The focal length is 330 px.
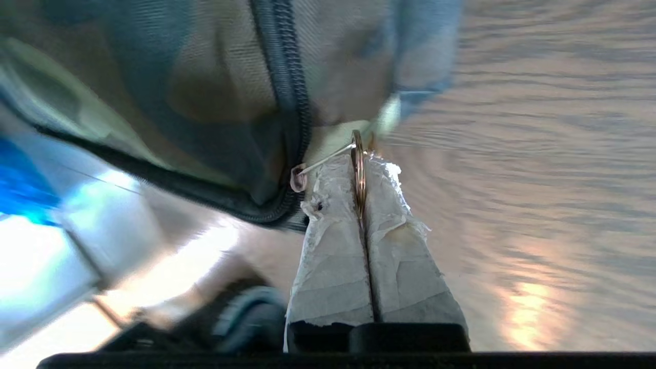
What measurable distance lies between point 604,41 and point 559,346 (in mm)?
243

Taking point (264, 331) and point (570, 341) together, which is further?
point (264, 331)

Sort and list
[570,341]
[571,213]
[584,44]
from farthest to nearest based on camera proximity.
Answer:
[570,341], [571,213], [584,44]

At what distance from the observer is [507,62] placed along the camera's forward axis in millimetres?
202

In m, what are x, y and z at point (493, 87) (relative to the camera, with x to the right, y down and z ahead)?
(0.107, -0.065, 0.213)

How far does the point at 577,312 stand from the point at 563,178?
0.119 metres

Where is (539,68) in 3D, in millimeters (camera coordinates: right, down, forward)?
(125, -70, 193)

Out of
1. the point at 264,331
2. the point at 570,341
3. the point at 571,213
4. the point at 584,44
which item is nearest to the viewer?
the point at 584,44

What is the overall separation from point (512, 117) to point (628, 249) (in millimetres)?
113

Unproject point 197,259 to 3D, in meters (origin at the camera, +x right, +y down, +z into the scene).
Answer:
(-0.290, 0.158, 0.721)

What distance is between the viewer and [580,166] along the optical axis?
8.06 inches

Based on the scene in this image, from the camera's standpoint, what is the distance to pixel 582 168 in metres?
0.204

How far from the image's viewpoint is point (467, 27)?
206mm

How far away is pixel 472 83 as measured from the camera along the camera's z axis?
0.220 m

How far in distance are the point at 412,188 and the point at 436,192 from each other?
0.069ft

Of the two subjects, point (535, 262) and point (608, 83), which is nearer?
point (608, 83)

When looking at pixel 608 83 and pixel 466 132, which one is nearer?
pixel 608 83

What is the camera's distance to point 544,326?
27.8cm

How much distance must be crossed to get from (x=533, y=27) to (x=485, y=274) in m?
0.199

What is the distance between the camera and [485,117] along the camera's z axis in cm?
22.5

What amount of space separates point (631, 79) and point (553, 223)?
10.3 centimetres

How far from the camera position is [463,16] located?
0.204 m

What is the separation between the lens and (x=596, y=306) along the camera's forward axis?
242 millimetres
